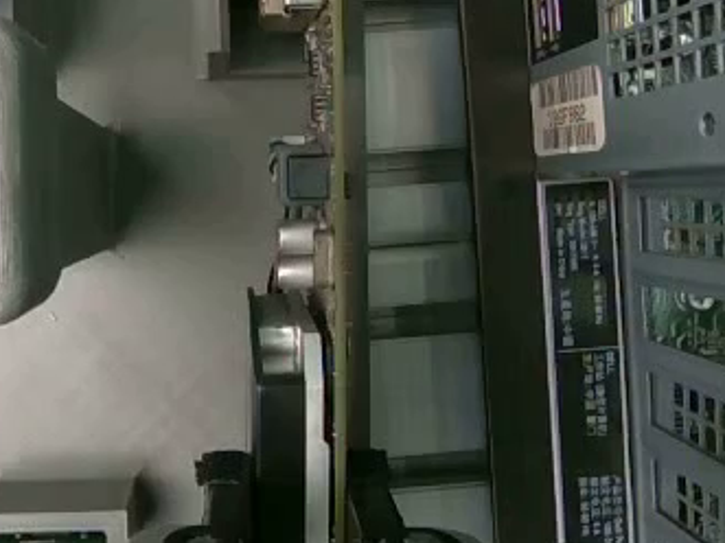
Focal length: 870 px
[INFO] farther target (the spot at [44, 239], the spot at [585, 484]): The spot at [585, 484]
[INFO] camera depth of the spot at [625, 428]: 22.0 cm
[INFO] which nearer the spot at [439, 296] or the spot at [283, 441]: The spot at [283, 441]
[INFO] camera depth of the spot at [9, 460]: 21.3 cm
